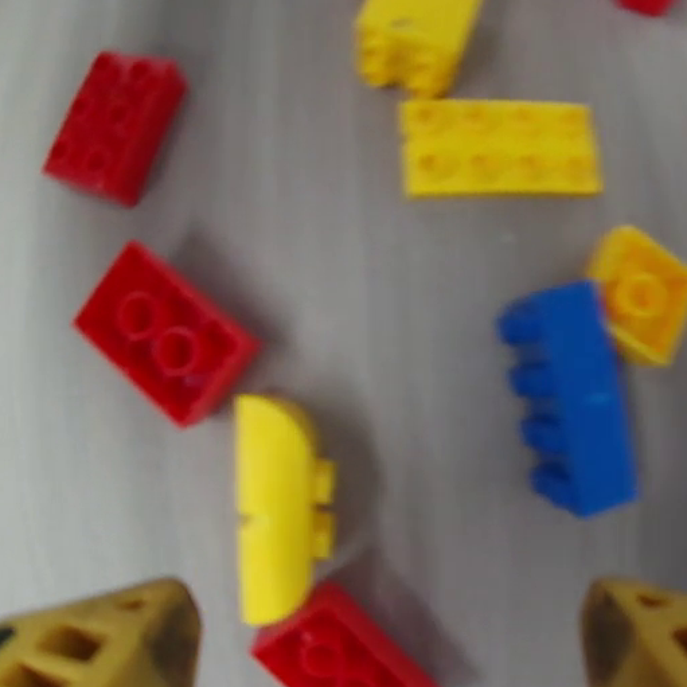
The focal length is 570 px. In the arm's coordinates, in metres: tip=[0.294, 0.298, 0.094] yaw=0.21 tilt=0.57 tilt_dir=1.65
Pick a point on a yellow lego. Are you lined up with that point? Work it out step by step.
Yellow lego: pixel (422, 3)
Spot straight below the gripper: (382, 516)
Gap right in the image: about 0.010 m
Gap up in the image: about 0.155 m
Image right, in the arm's axes = (cos(yaw), sin(yaw)) = (cos(0.21), sin(0.21)) = (0.978, 0.208)
Image up, in the arm's axes = (-sin(yaw), cos(yaw)) = (-0.208, 0.978)
Move = gap right * image right + gap up * image up = 0.010 * (0.978, 0.208) + 0.155 * (-0.208, 0.978) = (-0.022, 0.154) m
Target = tip + move = (0.294, 0.298) + (-0.022, 0.154) = (0.272, 0.452) m
Length of the move = sqrt((-0.022)^2 + 0.154^2) = 0.156 m
Lined up (within 0.02 m)? 0.156 >= 0.02, so no
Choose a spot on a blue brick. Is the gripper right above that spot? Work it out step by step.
Blue brick: pixel (576, 425)
Spot straight below the gripper: (382, 516)
Gap right in the image: about 0.050 m
Gap up in the image: about 0.030 m
Image right, in the arm's axes = (cos(yaw), sin(yaw)) = (cos(0.21), sin(0.21)) = (0.978, 0.208)
Image up, in the arm's axes = (-sin(yaw), cos(yaw)) = (-0.208, 0.978)
Move = gap right * image right + gap up * image up = 0.050 * (0.978, 0.208) + 0.030 * (-0.208, 0.978) = (0.043, 0.040) m
Target = tip + move = (0.294, 0.298) + (0.043, 0.040) = (0.337, 0.338) m
Length of the move = sqrt(0.043^2 + 0.040^2) = 0.059 m
Lined up (within 0.02 m)? 0.059 >= 0.02, so no
